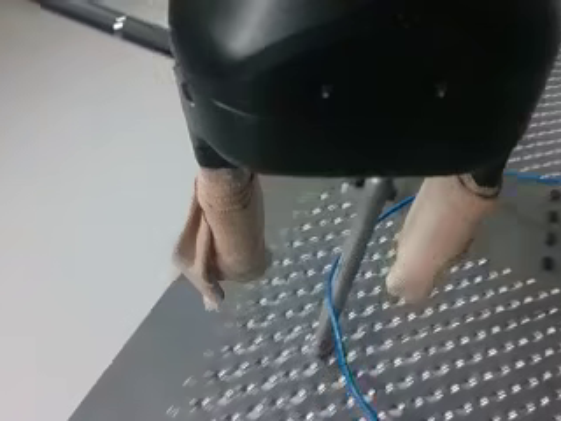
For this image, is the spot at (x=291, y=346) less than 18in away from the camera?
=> yes
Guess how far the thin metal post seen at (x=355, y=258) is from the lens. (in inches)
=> The depth is 10.9in.
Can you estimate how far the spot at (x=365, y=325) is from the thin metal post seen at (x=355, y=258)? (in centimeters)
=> My estimate is 10.9cm.
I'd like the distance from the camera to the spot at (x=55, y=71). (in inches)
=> Depth: 21.6in.
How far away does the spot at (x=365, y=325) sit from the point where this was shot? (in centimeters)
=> Estimated at 36.8cm.
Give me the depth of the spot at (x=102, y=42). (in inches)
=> Its depth is about 23.9in.
